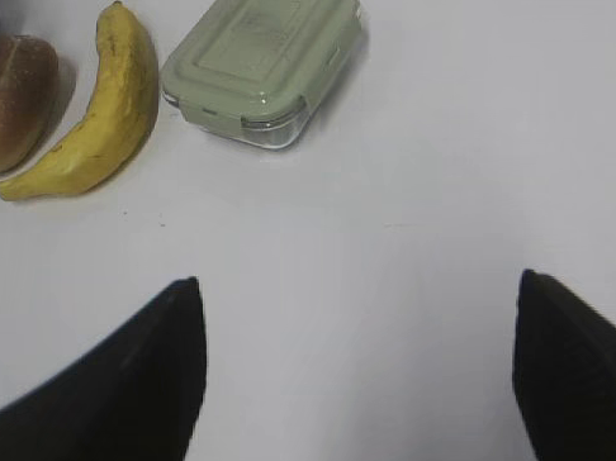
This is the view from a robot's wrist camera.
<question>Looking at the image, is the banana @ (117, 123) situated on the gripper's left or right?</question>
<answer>Left.</answer>
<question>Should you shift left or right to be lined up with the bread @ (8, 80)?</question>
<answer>Left.</answer>
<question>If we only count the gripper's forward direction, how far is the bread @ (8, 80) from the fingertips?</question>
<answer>Approx. 315 mm.</answer>
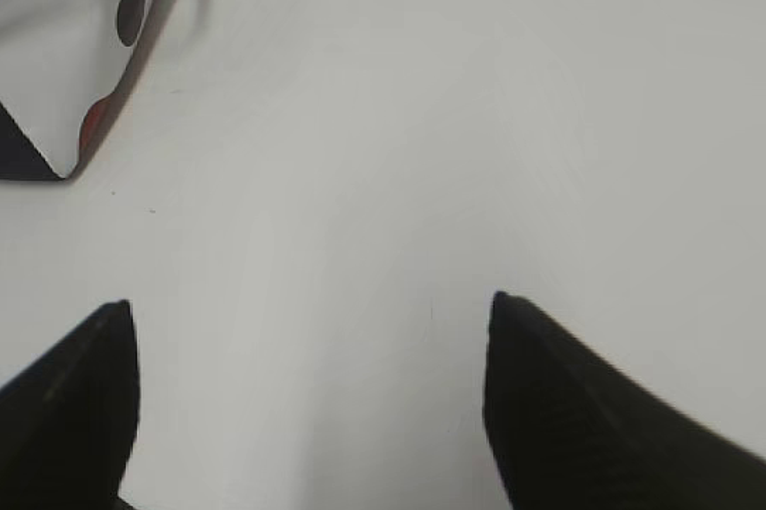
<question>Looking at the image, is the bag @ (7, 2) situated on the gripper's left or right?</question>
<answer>Left.</answer>
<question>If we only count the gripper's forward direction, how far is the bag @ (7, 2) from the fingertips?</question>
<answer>Approx. 308 mm.</answer>
